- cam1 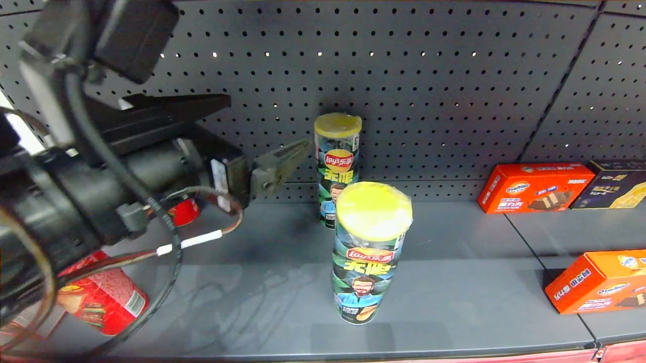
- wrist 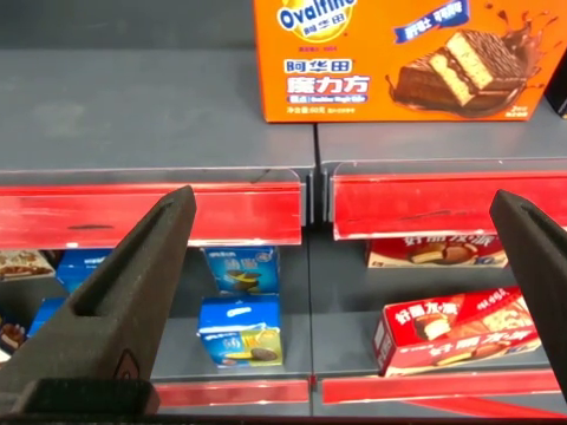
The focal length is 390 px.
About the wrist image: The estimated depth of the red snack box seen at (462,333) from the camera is 45.0 centimeters.
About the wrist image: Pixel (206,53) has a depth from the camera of 31.4 centimeters.
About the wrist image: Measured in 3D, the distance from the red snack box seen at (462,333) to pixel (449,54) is 35.9 centimeters.
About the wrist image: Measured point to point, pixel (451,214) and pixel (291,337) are 38.9 centimeters apart.
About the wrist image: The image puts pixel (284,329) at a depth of 57.0 centimeters.
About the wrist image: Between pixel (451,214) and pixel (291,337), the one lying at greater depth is pixel (291,337).
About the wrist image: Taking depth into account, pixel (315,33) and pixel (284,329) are 45.2 centimeters apart.
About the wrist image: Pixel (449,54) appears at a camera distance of 21.1 centimeters.
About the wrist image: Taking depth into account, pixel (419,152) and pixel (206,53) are 19.0 centimeters apart.
